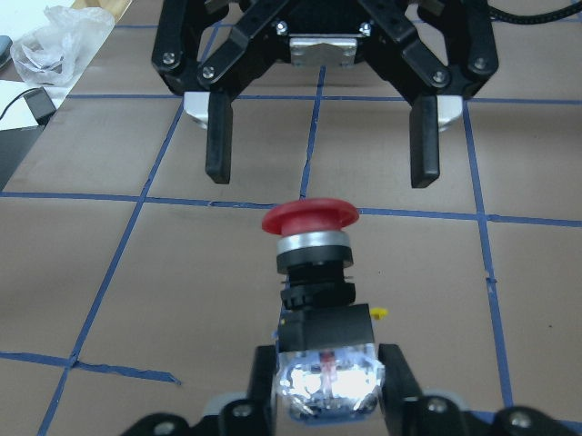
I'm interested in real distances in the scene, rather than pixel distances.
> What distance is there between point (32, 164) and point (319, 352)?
approx. 70.9cm
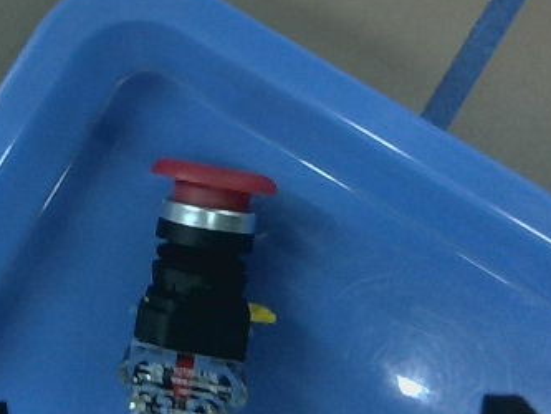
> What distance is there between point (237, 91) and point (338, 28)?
approx. 4.6cm
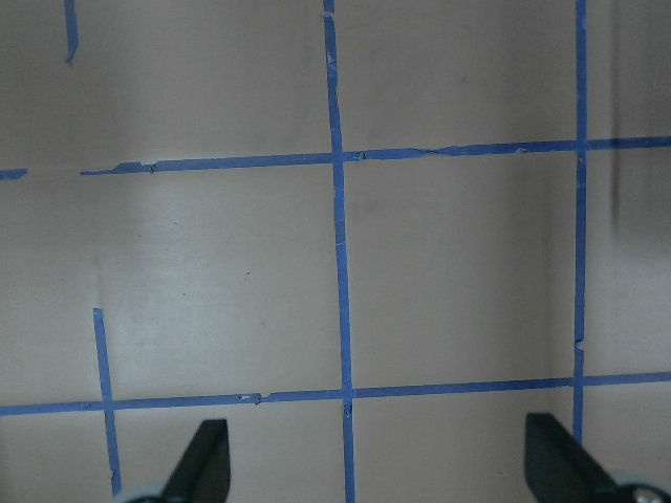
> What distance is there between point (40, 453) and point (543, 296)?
approx. 54.4cm
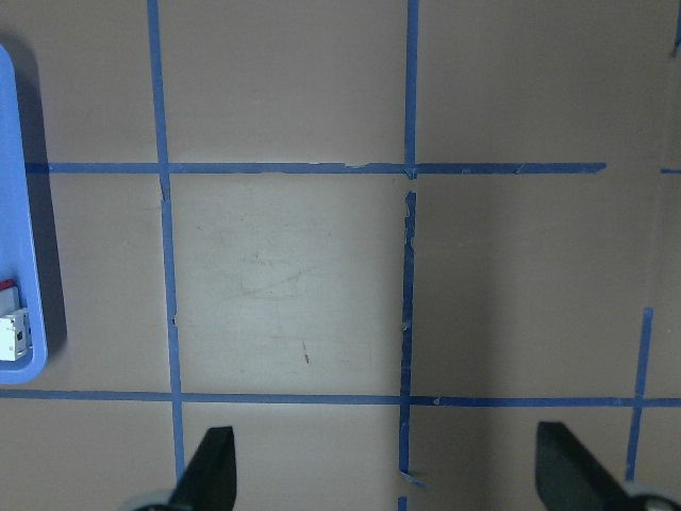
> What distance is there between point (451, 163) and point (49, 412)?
approx. 49.6cm
